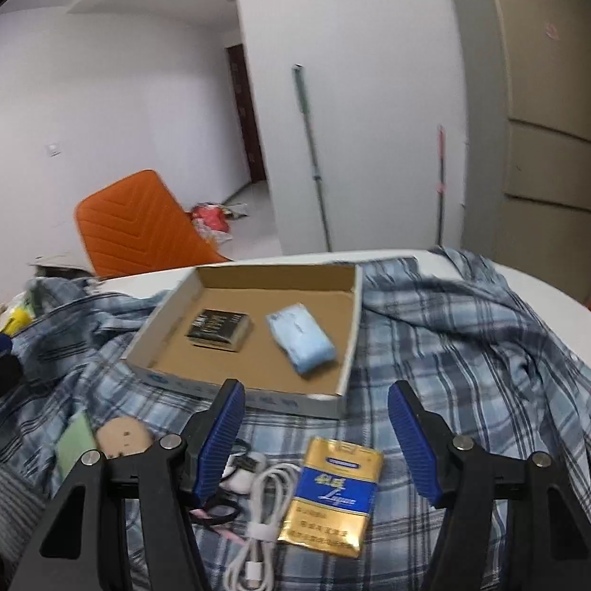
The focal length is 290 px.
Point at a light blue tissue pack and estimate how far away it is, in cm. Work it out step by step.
Position in the image: (295, 328)
Endpoints: (283, 349), (318, 325)
Apparent size = sqrt((318 - 283)^2 + (349 - 325)^2) = 42 px
True size ≈ 4.2 cm
Depth = focal length * true size / apparent size = 290 * 4.2 / 42 = 29.0 cm
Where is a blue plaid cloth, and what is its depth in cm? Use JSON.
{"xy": [481, 362], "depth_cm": 26.0}
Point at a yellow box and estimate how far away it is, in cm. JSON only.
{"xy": [331, 505], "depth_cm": 16.4}
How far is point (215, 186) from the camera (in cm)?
307.5
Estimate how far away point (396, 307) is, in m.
0.330
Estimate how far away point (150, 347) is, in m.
0.314
